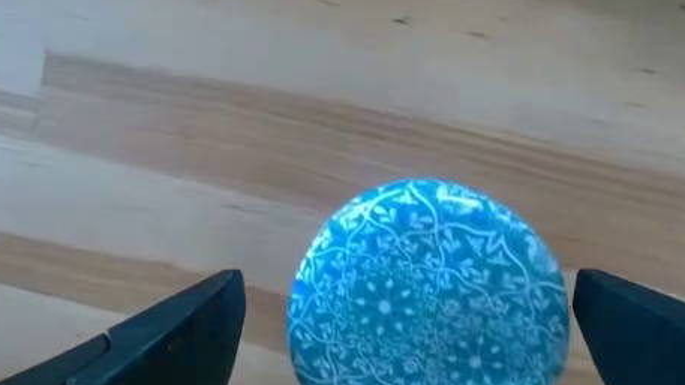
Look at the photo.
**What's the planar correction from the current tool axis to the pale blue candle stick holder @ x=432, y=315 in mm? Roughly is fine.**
About 2 millimeters to the right and 2 millimeters down.

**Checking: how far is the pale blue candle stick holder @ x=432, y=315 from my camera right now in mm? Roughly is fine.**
Estimated at 102 millimeters.

